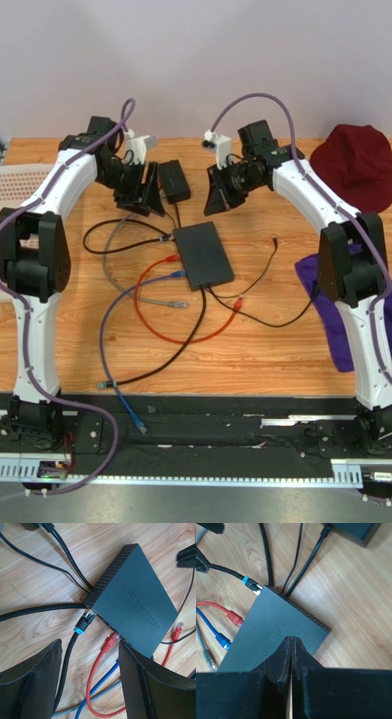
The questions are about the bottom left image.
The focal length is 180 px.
Q1. Going 30 centimeters along the direction the fingers point: short of the loose red plug at <176, 631> still?
A1. no

Q2. What's the lateral misalignment of the loose red plug at <176, 631> relative to the jaws in cm? Reply in plain English.
A2. The TCP must translate sideways to align with the loose red plug at <176, 631>, by 17.1 centimeters right.

